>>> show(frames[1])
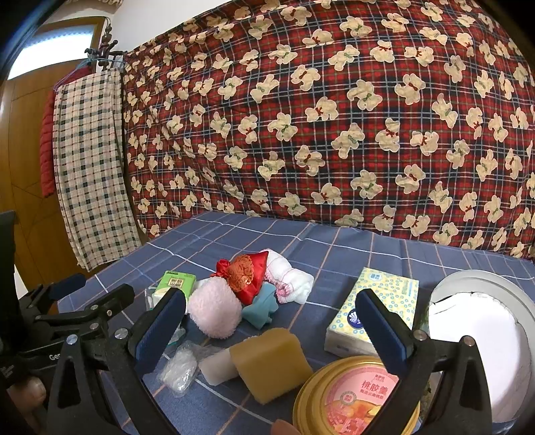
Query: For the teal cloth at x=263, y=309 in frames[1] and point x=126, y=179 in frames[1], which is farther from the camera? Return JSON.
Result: {"answer": "point x=126, y=179 in frames[1]"}
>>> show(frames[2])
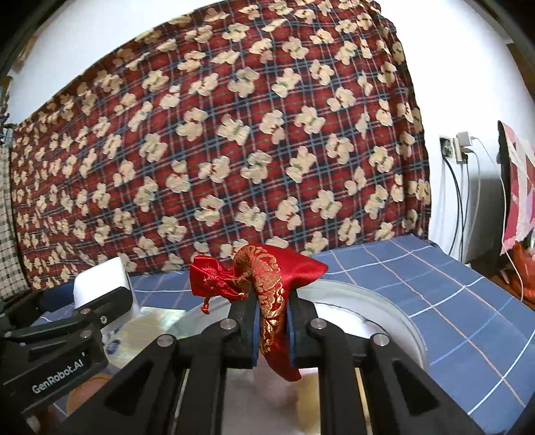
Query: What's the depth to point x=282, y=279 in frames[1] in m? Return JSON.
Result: {"answer_m": 0.294}
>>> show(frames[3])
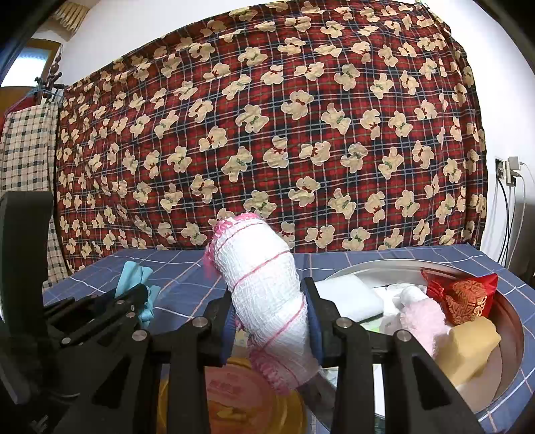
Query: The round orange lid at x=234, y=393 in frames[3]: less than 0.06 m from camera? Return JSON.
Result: {"answer": false}
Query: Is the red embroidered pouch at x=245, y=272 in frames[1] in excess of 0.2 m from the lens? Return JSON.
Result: {"answer": true}
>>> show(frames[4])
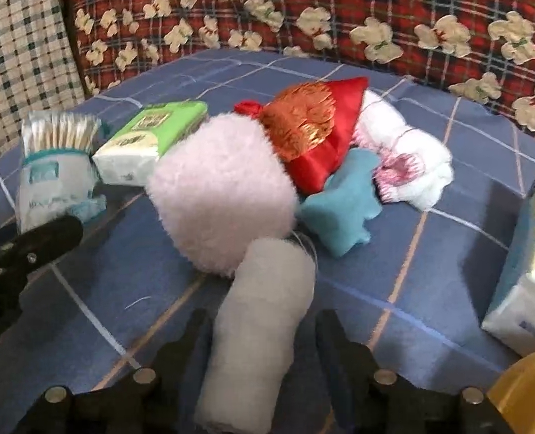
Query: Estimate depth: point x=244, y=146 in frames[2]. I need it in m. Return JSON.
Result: {"answer_m": 0.435}
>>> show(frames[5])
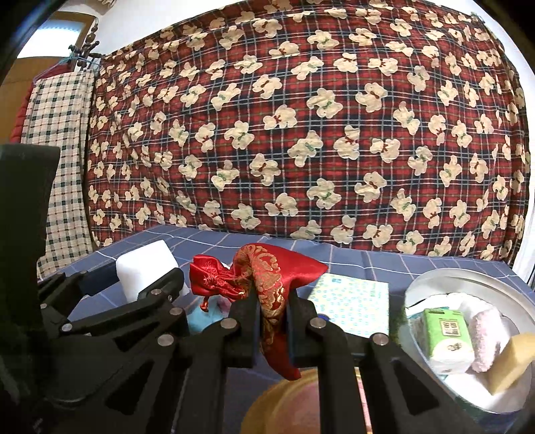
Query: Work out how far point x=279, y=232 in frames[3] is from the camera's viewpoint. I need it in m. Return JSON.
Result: {"answer_m": 0.514}
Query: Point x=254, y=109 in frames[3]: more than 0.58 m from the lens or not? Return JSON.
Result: {"answer": false}
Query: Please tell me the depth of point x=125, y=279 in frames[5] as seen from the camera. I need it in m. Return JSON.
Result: {"answer_m": 0.134}
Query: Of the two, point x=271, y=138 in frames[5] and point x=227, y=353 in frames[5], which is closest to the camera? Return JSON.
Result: {"answer": "point x=227, y=353 in frames[5]"}
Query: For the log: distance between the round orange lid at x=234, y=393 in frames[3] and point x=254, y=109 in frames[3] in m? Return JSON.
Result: {"answer_m": 0.504}
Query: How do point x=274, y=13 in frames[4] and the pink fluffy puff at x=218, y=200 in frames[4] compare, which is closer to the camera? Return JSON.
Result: {"answer": "pink fluffy puff at x=218, y=200 in frames[4]"}
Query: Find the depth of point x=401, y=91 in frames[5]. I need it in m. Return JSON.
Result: {"answer_m": 0.314}
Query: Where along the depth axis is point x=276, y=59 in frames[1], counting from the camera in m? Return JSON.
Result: {"answer_m": 0.386}
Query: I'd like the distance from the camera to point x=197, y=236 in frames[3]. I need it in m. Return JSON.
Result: {"answer_m": 0.538}
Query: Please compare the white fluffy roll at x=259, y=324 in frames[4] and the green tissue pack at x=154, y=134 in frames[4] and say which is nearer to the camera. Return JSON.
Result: {"answer": "white fluffy roll"}
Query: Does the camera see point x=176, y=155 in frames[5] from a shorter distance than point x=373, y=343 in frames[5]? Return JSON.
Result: {"answer": false}
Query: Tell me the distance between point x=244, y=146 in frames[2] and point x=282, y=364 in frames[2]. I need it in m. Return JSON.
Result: {"answer_m": 0.438}
